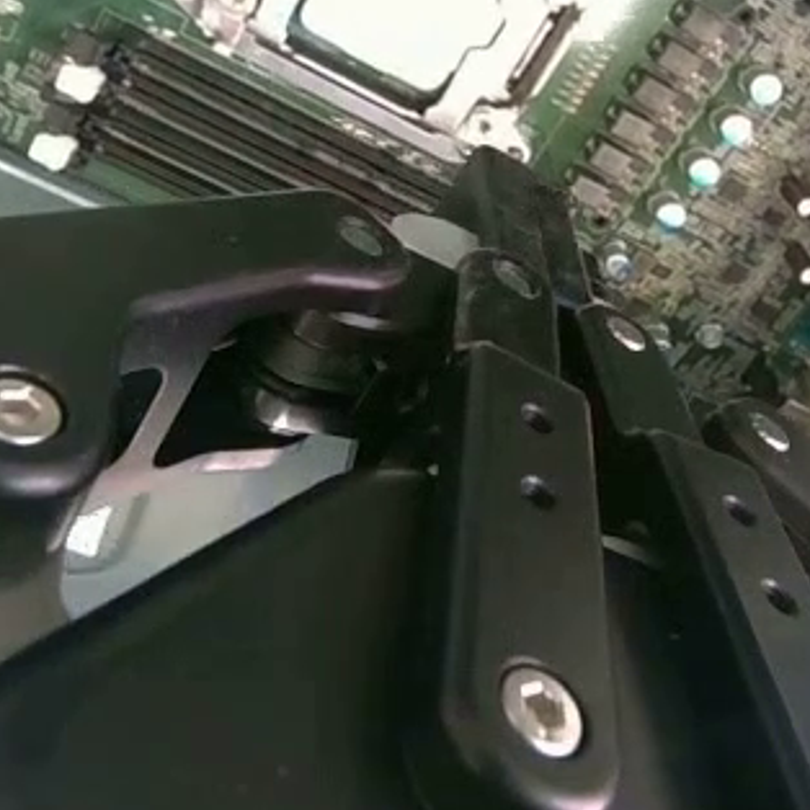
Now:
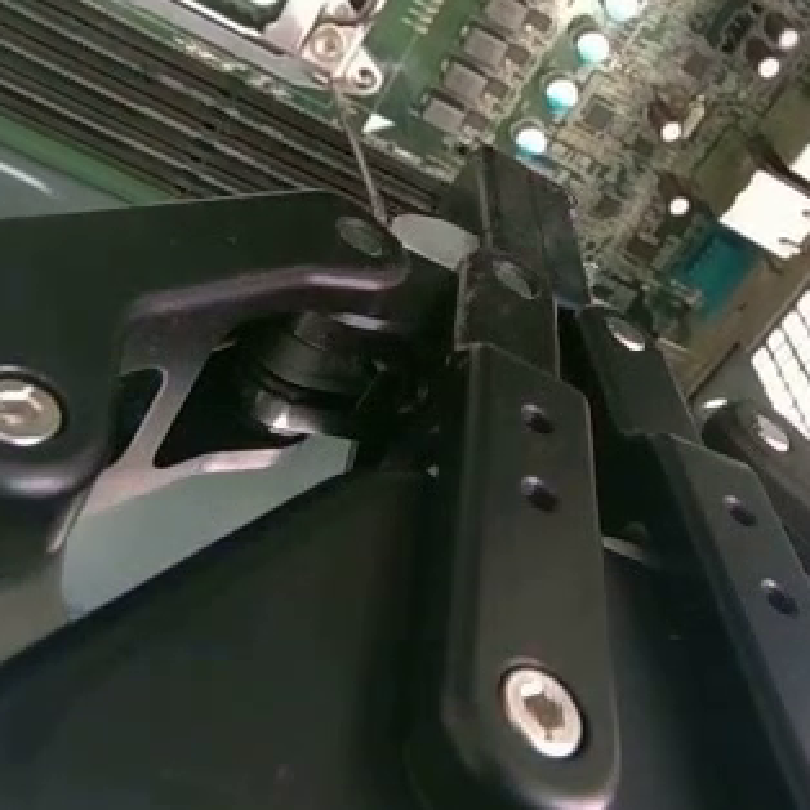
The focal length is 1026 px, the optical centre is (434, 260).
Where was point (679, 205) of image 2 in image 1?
out of view
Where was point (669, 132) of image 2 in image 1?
[805, 207]
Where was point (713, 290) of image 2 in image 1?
out of view
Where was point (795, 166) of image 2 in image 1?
out of view
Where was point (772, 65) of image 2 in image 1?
out of view
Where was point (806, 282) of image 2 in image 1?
out of view
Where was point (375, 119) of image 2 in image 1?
hidden
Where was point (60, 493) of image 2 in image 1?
on the gripper
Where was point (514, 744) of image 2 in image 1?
on the gripper
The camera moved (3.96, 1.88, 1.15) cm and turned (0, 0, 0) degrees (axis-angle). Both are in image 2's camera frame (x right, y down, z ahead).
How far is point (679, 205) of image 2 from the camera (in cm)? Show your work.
In image 1: out of view, so can't triangulate
Depth by eye: about 27.3 cm
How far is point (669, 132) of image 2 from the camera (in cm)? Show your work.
In image 1: (805, 207)
Lens distortion: small
Without the rotation = (805, 207) rotated by (0, 0, 0) degrees = (805, 207)
Shift in x = 805 - 669 = 136 px
Pixels from centre = 805 - 434 = 371 px
Depth = (focal length * move right - pixels from centre * move ahead) / shift = (1026 * 3.96 - 371 * 1.15) / 136 = (4062.96 - 426.65) / 136 = 3636.31 / 136 = 26.7 cm
